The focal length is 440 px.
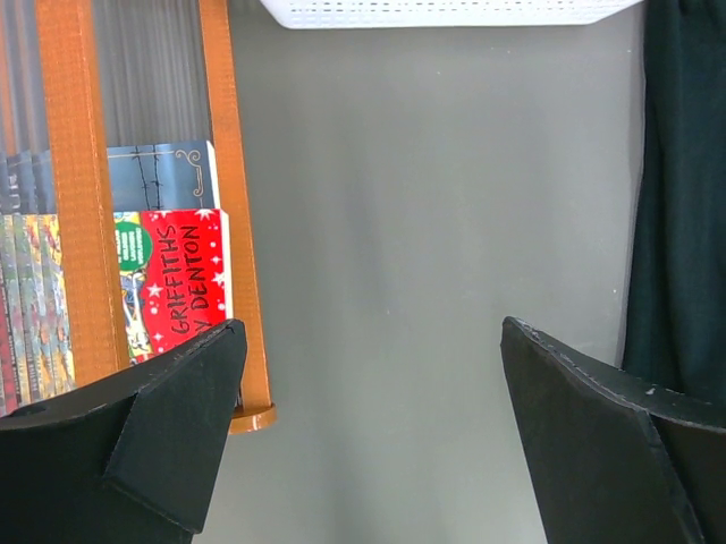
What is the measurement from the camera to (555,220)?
14.63 inches

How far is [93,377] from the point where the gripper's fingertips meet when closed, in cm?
13.2

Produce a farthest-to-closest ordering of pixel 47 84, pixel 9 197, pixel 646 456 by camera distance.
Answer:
pixel 9 197 → pixel 47 84 → pixel 646 456

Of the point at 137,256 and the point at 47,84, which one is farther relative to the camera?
the point at 137,256

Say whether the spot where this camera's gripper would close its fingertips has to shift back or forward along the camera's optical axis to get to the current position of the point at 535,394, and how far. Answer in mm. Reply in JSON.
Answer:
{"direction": "back", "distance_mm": 32}

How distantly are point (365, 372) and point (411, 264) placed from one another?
0.305 ft

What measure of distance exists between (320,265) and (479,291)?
131mm

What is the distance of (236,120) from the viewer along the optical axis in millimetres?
316

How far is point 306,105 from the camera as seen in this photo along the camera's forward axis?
1.148 feet

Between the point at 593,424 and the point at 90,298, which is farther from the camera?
the point at 90,298

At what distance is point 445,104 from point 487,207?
0.091 meters

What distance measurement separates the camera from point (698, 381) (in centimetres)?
35.6

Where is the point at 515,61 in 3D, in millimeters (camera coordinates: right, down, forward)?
(124, -178, 370)

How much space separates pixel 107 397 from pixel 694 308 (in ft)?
1.405

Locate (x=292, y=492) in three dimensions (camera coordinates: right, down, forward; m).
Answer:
(-0.060, 0.172, 0.344)

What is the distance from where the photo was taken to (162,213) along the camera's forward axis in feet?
0.895

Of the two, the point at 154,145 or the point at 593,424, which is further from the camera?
the point at 154,145

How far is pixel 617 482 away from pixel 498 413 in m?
0.303

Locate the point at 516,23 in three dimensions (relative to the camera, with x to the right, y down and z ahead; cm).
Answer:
(12.1, -20.4, 35.9)

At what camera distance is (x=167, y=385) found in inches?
3.72

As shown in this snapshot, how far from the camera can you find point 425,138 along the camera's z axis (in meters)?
0.360

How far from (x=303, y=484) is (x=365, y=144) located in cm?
27.3

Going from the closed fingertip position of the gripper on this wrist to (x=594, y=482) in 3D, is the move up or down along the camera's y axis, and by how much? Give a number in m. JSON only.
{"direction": "down", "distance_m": 0.022}

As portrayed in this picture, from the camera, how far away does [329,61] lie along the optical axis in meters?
0.352

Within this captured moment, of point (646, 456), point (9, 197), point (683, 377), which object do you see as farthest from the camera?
point (683, 377)

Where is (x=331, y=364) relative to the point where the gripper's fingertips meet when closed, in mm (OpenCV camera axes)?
(-30, 53, 199)

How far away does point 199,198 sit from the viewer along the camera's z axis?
11.71 inches
